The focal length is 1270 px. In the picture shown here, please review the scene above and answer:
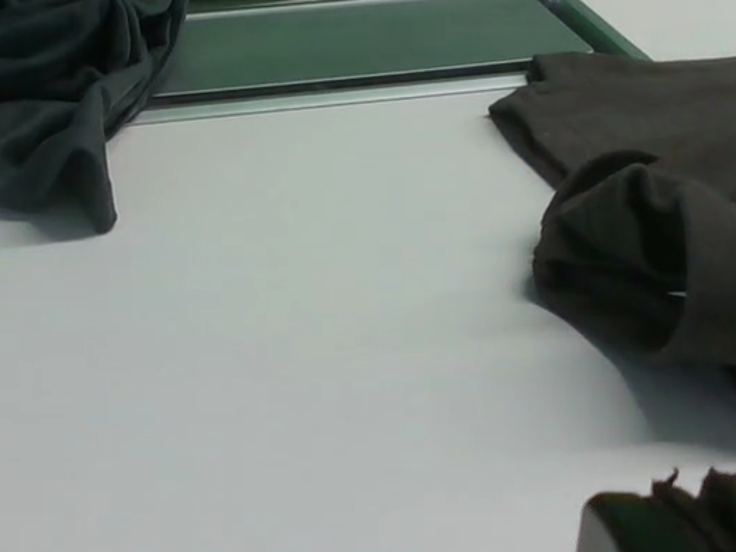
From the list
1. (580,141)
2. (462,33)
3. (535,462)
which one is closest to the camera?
(535,462)

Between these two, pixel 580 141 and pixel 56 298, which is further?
pixel 580 141

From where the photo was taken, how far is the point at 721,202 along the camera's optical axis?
39.1 cm

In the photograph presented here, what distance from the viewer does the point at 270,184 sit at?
1.619 feet

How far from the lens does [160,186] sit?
488 millimetres

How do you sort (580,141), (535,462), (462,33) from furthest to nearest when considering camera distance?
1. (462,33)
2. (580,141)
3. (535,462)

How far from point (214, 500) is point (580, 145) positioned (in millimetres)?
244

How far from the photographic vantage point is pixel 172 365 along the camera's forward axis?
395mm

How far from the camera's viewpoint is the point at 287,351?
15.97 inches

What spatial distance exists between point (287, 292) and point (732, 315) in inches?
5.60

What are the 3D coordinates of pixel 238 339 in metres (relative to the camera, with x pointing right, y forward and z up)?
(-0.042, 0.409, -0.021)

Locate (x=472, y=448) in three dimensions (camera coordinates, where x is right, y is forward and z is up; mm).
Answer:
(30, 375, -50)

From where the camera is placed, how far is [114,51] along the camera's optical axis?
1.684ft

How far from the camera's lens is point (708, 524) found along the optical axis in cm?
11.1

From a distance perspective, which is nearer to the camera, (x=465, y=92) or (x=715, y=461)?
(x=715, y=461)

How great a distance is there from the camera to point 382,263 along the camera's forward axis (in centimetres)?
45.3

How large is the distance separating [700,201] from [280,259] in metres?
0.142

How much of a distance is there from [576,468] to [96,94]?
9.28 inches

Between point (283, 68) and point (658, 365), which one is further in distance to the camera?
point (283, 68)

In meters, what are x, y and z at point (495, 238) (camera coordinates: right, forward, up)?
(0.046, 0.473, 0.014)

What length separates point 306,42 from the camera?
606mm

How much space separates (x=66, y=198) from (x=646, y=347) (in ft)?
0.709

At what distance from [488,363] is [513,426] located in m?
0.031
